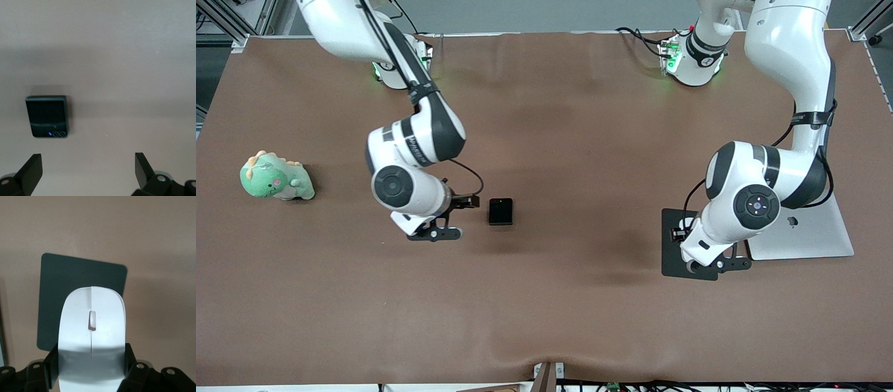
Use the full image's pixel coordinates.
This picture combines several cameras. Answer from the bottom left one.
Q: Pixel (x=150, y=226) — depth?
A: It's 26.8 centimeters away.
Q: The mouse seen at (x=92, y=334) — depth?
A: It's 13.3 centimeters away.
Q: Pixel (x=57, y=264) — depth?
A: It's 30.3 centimeters away.
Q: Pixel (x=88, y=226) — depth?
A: It's 28.1 centimeters away.
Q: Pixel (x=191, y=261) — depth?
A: It's 27.2 centimeters away.
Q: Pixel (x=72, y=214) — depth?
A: It's 28.1 centimeters away.
